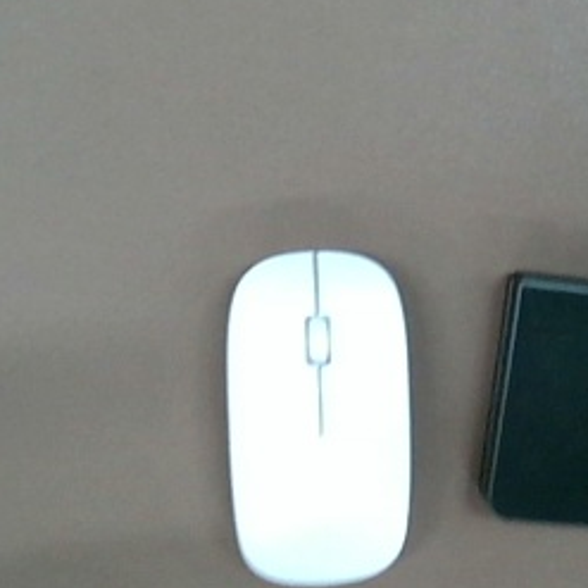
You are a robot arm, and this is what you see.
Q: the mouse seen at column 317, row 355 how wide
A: 6 centimeters
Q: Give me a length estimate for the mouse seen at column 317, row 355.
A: 11 centimeters
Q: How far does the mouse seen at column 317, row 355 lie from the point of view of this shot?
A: 29 centimeters
